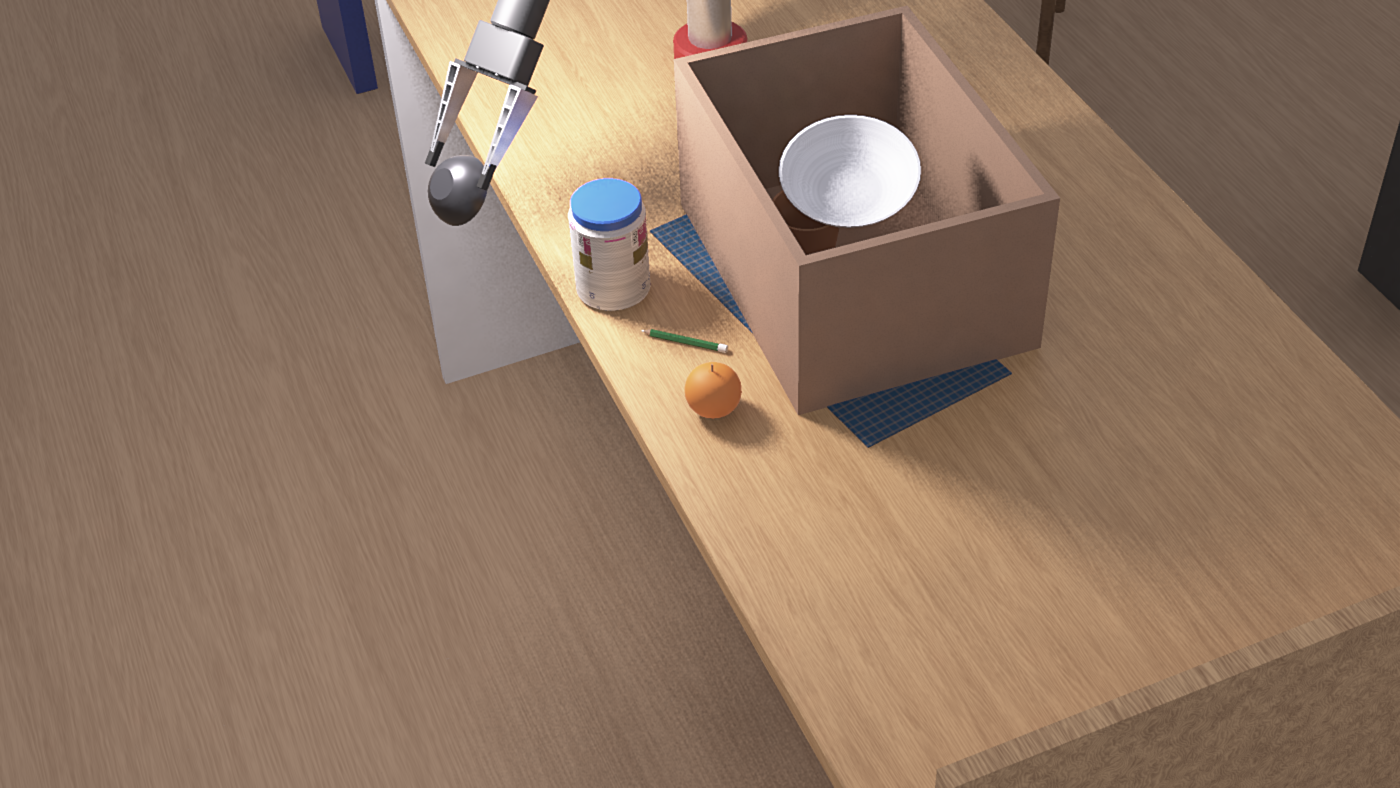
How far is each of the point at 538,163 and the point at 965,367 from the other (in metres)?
0.652

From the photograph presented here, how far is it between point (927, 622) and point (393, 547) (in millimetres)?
1395

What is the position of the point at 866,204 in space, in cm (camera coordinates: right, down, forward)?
(18.9, -21.5, 212.6)

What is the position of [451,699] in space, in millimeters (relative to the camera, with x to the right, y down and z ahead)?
(-377, 464, 2847)

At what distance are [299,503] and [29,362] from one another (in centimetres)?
65.8

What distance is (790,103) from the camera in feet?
7.539

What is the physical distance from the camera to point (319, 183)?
148.11 inches

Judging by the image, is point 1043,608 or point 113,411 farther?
point 113,411

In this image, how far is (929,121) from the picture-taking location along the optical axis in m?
2.270

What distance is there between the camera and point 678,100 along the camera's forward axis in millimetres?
2238

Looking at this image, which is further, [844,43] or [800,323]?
[844,43]

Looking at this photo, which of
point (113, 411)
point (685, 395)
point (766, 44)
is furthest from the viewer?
point (113, 411)

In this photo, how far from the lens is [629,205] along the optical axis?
7.050 feet

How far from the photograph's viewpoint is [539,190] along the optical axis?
7.857 ft

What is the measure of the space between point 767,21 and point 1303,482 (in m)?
1.055

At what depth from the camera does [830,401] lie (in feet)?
6.876

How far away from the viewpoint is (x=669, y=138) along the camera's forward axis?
246.4cm
